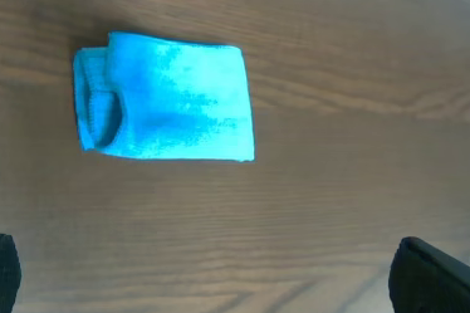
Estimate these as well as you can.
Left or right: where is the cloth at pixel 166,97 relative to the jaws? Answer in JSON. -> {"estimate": "left"}
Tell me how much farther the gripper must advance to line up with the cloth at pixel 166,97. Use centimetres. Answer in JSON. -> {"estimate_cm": 24.5}
